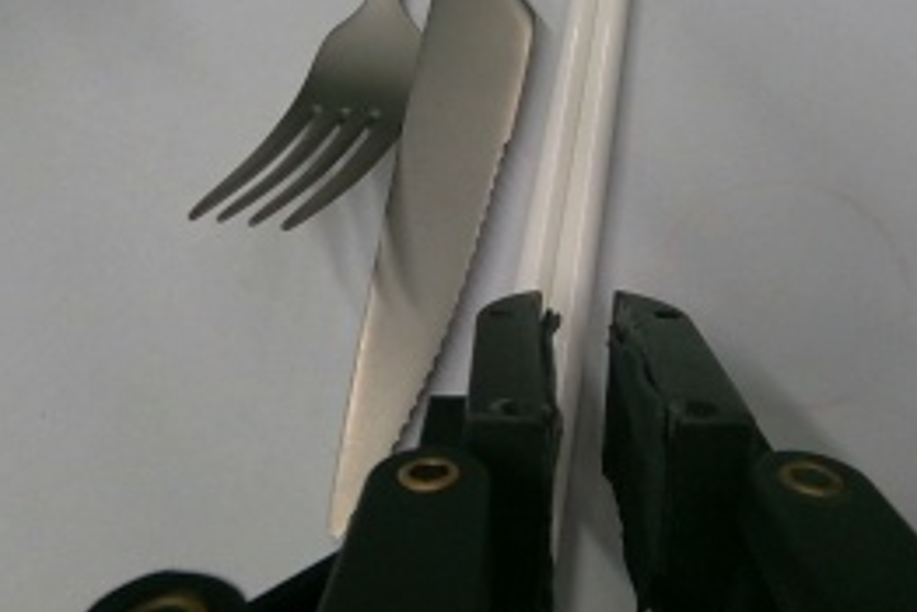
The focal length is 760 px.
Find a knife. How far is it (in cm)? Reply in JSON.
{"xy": [477, 29], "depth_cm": 14.3}
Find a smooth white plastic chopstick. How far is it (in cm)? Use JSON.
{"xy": [558, 253], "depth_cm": 12.9}
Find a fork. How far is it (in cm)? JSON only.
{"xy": [337, 127], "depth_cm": 14.3}
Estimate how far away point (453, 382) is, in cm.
12.5
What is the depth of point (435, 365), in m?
0.126
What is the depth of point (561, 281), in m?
0.128
